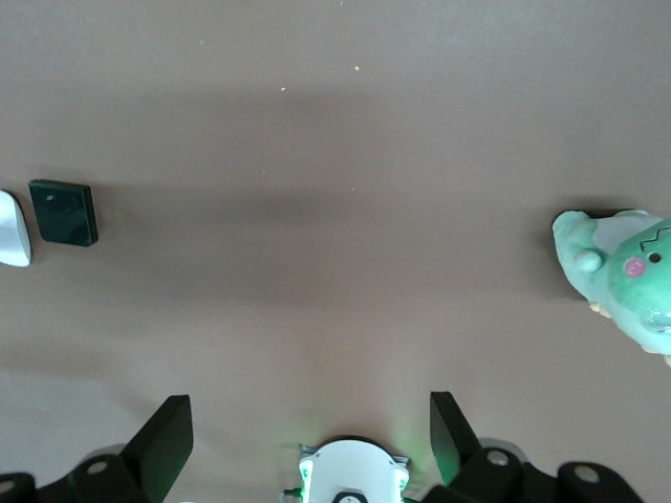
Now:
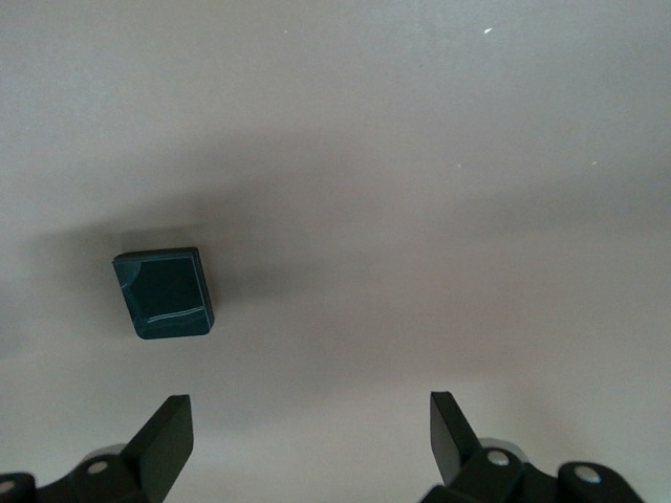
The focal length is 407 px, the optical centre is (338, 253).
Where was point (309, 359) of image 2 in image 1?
[161, 281]
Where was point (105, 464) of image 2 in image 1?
on the gripper
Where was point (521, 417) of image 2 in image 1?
[305, 356]
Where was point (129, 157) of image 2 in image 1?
[49, 116]
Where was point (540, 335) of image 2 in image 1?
[317, 299]
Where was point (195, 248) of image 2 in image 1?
[88, 187]
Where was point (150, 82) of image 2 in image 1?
[66, 71]
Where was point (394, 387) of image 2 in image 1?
[218, 313]
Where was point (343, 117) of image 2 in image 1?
[189, 123]
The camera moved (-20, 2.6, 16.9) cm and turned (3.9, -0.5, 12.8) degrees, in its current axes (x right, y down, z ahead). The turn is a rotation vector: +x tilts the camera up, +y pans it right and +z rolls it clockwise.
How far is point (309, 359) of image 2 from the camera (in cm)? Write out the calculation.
Match in image 1: (161, 281)
Lens distortion: small
Without the rotation = (161, 281) rotated by (-3.9, 0.5, -12.8) degrees = (177, 347)
Shift in x = 177 − 309 = -132 px
Pixels from centre = 177 − 338 = -161 px
Depth = (focal length × move right − pixels from centre × move ahead) / shift = (407 × (-20) − (-161) × 16.9) / (-132) = (-8140 − (-2720.9)) / (-132) = -5419.1 / (-132) = 41.1 cm
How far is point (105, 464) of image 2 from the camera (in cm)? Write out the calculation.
Match in image 1: it moves with the camera, so can't triangulate
Estimated depth ≈ 10.4 cm
